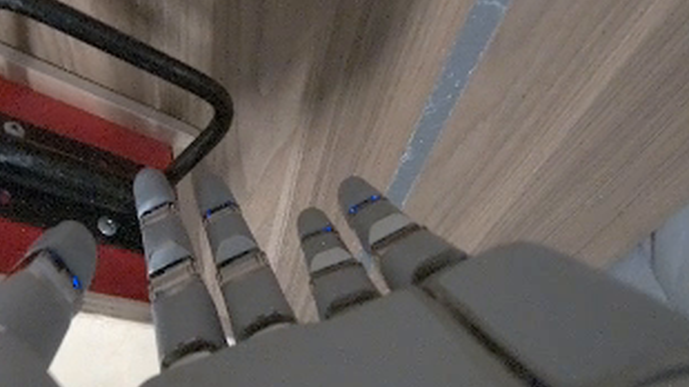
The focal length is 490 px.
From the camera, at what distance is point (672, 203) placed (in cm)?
48.4

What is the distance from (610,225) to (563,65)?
0.220 m

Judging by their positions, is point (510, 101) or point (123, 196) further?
point (510, 101)

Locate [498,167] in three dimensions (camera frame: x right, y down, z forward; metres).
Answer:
(0.095, -0.015, 0.367)

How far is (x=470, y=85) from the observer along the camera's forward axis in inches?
11.68

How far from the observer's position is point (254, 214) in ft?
1.057

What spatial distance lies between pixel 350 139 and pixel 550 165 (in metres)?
0.157

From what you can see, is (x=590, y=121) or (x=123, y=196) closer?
(x=123, y=196)

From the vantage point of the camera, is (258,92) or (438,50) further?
(438,50)

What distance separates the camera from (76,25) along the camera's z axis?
13.9 cm

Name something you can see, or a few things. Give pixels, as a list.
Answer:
- black wire bail handle [92,78]

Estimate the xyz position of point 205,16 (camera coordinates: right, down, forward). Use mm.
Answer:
(-60, -70, 206)

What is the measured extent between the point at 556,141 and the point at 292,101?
7.44 inches

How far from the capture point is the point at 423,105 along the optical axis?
29.7 centimetres

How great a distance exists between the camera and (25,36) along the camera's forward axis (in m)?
0.179

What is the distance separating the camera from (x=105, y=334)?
0.472 feet

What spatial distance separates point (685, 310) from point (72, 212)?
50.1cm

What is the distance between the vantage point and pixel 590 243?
0.501 m
